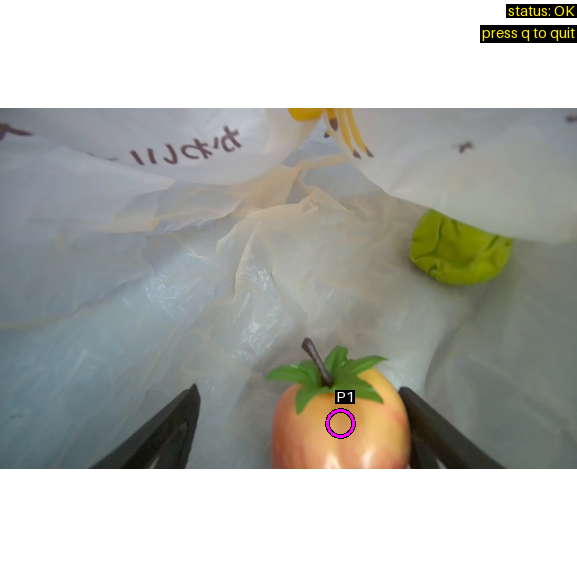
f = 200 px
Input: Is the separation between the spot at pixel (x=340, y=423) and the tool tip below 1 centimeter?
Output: no
